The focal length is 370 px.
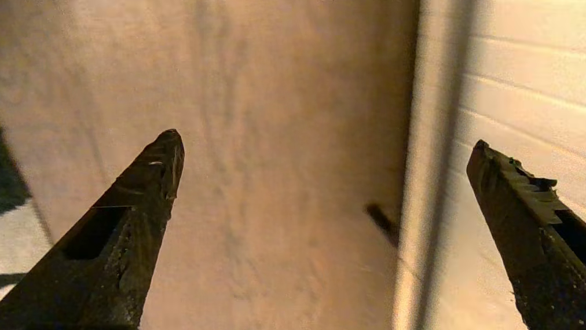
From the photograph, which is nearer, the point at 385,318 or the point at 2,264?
the point at 2,264

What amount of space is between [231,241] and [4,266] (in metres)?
0.29

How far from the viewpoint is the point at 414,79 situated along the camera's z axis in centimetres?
51.3

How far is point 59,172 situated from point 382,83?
1.380 feet

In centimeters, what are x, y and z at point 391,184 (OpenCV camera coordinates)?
(15.2, 3.0, 57.9)

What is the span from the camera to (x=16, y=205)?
1.468ft

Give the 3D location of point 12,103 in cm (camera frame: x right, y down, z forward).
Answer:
(-30.3, -6.6, 40.3)

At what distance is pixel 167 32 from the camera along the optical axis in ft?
1.35

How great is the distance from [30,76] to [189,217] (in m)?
0.25

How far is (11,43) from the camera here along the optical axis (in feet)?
1.25

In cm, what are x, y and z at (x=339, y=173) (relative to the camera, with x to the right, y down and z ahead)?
(6.8, 1.2, 54.6)

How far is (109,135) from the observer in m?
0.44

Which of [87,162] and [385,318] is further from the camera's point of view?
[385,318]

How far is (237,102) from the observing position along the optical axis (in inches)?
18.32

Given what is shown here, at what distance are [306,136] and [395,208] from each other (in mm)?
202

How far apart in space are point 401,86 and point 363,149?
0.331ft

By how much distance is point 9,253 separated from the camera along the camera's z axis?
470 millimetres

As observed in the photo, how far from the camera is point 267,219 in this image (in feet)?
1.79

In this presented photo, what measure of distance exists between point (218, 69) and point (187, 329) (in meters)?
0.42

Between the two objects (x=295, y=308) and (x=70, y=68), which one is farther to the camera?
(x=295, y=308)

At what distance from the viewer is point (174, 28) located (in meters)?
0.41
